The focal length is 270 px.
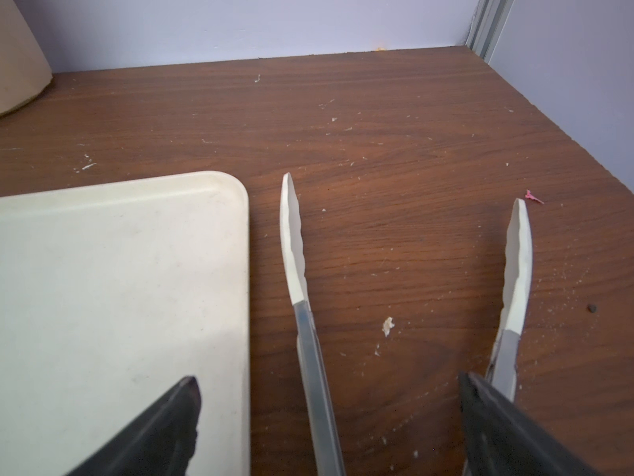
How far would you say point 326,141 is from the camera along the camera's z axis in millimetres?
289

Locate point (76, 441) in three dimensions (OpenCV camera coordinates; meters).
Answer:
(-0.121, 0.095, 0.133)

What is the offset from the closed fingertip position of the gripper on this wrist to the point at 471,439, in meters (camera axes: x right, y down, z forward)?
(0.046, 0.010, -0.007)

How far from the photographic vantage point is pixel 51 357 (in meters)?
0.156

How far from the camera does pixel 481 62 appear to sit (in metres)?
0.419

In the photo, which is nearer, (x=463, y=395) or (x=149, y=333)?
(x=463, y=395)

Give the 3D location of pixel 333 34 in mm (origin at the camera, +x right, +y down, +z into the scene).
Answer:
(26, -305, 431)

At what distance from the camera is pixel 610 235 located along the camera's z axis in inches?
8.71

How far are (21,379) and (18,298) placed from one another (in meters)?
0.057

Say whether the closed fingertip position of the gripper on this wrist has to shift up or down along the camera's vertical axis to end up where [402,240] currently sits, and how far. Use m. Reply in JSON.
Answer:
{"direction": "up", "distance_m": 0.049}

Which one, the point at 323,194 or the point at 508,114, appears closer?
the point at 323,194

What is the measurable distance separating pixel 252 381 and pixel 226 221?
0.378ft

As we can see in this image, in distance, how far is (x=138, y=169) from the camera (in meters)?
0.257

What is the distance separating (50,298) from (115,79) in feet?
1.116

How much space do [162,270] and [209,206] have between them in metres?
0.061

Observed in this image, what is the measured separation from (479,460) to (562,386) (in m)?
0.123

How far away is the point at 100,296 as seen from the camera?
0.179 metres

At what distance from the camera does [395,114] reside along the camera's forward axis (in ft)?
1.062

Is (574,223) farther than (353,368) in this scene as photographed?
Yes

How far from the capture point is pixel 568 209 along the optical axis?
237mm

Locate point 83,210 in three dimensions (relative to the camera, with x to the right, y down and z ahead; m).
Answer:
(-0.194, -0.022, 0.220)

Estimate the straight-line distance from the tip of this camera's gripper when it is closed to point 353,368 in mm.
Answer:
68

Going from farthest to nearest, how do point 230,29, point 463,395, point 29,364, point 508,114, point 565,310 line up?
point 230,29
point 508,114
point 565,310
point 29,364
point 463,395

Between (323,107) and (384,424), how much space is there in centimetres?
31.1

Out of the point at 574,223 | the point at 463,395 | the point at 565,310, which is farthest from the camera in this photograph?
the point at 574,223

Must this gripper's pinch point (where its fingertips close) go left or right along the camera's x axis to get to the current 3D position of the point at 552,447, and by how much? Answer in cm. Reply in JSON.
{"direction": "right", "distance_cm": 5.0}

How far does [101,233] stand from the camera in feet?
0.677
